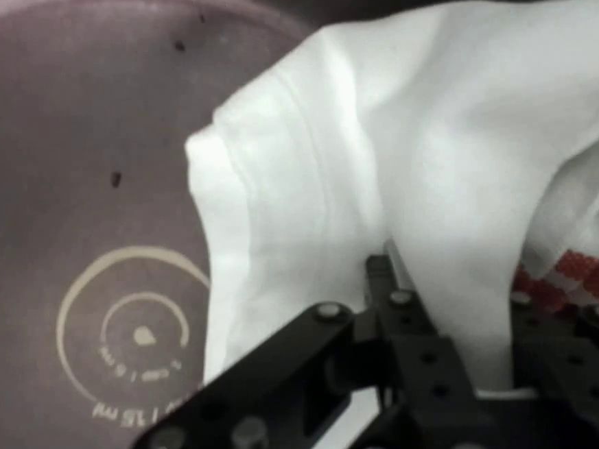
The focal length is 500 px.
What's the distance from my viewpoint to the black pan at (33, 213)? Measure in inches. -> Roughly 7.1 inches from the viewpoint.
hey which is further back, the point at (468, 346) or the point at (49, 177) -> Probably the point at (49, 177).
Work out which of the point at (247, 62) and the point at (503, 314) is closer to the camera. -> It looks like the point at (503, 314) is nearer.
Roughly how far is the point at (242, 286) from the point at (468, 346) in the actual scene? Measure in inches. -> Roughly 3.2 inches.
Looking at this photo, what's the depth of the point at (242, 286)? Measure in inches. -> Looks like 6.7 inches.
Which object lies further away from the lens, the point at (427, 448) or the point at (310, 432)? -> Looks like the point at (310, 432).
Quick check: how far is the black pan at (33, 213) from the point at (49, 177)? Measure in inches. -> Around 0.5 inches, point to point.
